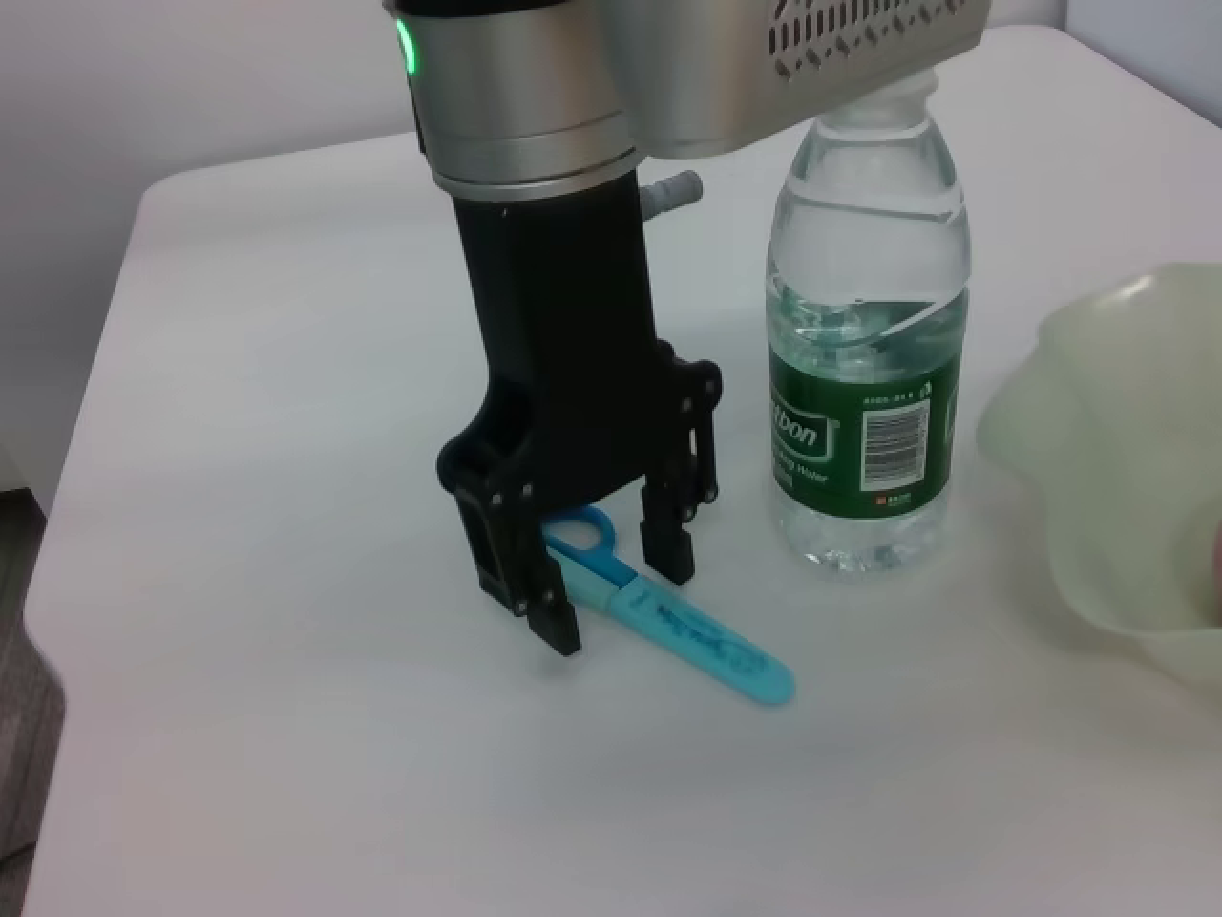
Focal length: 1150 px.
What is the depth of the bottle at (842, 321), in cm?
33.3
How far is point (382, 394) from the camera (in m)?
0.508
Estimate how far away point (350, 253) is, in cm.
61.9
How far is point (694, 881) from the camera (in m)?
0.308
